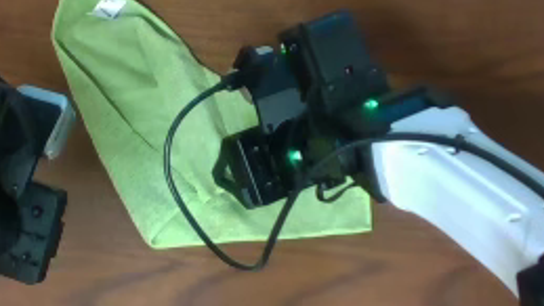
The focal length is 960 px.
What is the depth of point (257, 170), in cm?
79.6
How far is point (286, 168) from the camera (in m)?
0.79
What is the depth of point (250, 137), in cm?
79.9
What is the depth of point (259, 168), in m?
0.80
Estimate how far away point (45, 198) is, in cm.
64.5
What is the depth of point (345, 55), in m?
0.70
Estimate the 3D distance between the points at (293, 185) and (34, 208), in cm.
25.3
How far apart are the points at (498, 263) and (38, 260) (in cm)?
29.3
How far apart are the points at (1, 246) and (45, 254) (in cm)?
3.1
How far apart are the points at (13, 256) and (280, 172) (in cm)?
25.4
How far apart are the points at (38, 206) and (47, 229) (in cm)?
1.7
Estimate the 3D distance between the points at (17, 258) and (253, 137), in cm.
24.4
